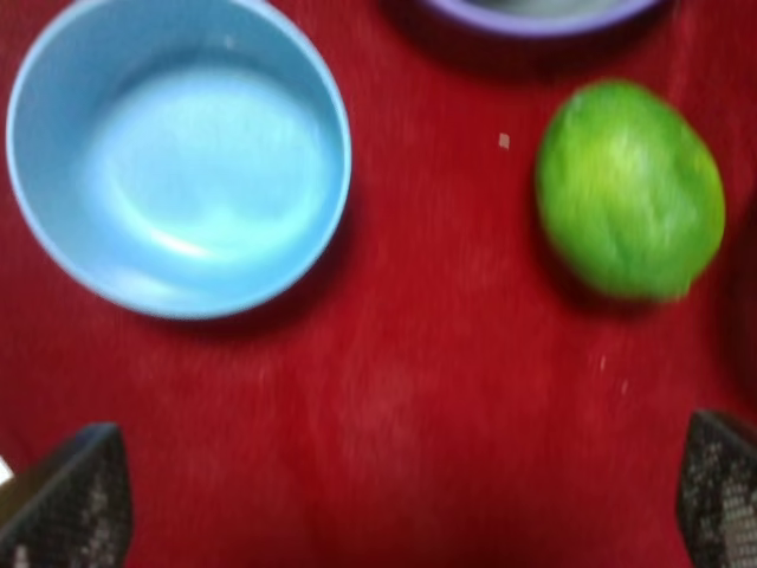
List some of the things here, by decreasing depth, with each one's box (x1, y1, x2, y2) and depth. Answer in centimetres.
light blue bowl: [6, 0, 351, 318], 29.6 cm
green lime: [537, 79, 725, 301], 24.7 cm

